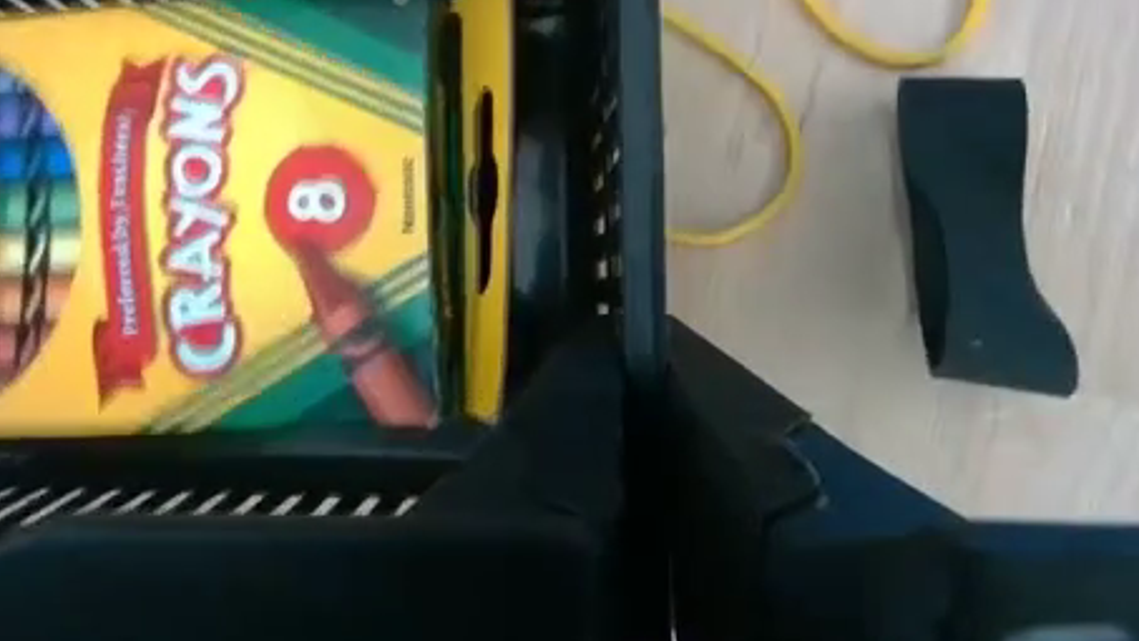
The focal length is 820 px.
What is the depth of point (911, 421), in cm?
14.3
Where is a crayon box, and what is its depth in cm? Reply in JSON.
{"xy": [159, 212], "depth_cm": 13.0}
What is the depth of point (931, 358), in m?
0.128
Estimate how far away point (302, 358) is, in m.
0.127
